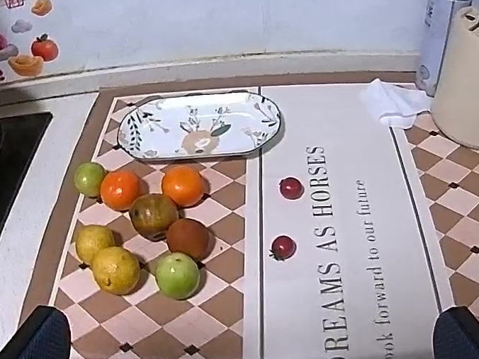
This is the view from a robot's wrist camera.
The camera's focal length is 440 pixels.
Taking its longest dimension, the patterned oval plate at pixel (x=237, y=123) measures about 27.6 cm.
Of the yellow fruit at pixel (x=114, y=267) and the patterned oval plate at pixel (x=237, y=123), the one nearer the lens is the yellow fruit.
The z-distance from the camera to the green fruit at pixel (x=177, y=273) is 50.8 cm.
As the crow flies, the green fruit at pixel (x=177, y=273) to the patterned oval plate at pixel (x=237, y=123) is 31.7 cm.
